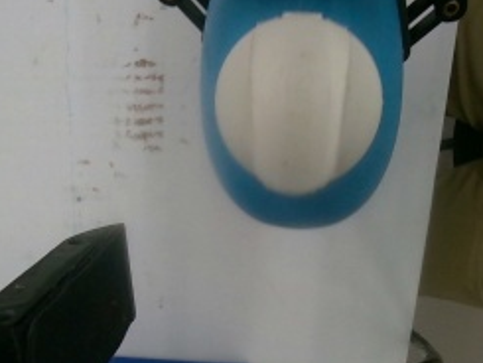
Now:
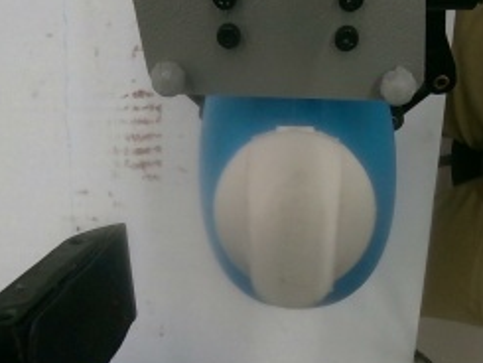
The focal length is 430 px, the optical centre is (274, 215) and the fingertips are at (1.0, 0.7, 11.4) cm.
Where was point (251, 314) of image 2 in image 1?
[250, 283]
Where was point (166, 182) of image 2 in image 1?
[167, 153]
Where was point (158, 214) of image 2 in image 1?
[159, 185]
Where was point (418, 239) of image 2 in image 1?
[419, 216]
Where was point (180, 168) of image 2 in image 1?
[182, 139]
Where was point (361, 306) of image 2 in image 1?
[361, 279]
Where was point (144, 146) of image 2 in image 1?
[146, 117]
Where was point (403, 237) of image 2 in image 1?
[403, 211]
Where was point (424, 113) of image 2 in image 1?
[430, 73]
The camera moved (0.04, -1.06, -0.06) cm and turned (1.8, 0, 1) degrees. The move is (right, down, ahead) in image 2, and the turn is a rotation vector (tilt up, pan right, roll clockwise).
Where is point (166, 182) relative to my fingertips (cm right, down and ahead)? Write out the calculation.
Match in image 1: (167, 153)
Lens distortion: small
With the camera's turn undone = (167, 153) rotated by (-1.8, 0, -1) degrees = (166, 169)
Disparity in y = 169 - 182 = -13 px
Pixels from centre = 169 - 215 = -46 px
Depth = (focal length · move down - pixels from centre · move ahead) / disparity = (430 · (-1.06) - (-46) · (-0.06)) / (-13) = (-455.8 - 2.76) / (-13) = -458.56 / (-13) = 35.3 cm
Right of the camera = (x - centre x) · depth / focal length = (166 - 274) · 35.3 / 430 = -8.9 cm
Down from the camera = (y - centre y) · depth / focal length = (182 - 215) · 35.3 / 430 = -2.7 cm
Offset = (right, down, depth) - fingertips = (-8.9, -2.7, 35.3) - (1.0, 0.7, 11.4) = (-9.9, -3.4, 23.9) cm
Is that point where the fingertips would close? no
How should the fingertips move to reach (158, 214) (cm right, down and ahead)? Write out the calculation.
Match in image 1: (159, 185)
Lens distortion: small
With the camera's turn undone = (159, 185) rotated by (-1.8, 0, -1) degrees = (159, 201)
Disparity in y = 201 - 214 = -13 px
Pixels from centre = 201 - 215 = -14 px
Depth = (focal length · move down - pixels from centre · move ahead) / disparity = (430 · (-1.06) - (-14) · (-0.06)) / (-13) = (-455.8 - 0.84) / (-13) = -456.64 / (-13) = 35.1 cm
Right of the camera = (x - centre x) · depth / focal length = (158 - 274) · 35.1 / 430 = -9.5 cm
Down from the camera = (y - centre y) · depth / focal length = (214 - 215) · 35.1 / 430 = -0.1 cm
Offset = (right, down, depth) - fingertips = (-9.5, -0.1, 35.1) - (1.0, 0.7, 11.4) = (-10.5, -0.8, 23.7) cm
Is that point where the fingertips would close? no
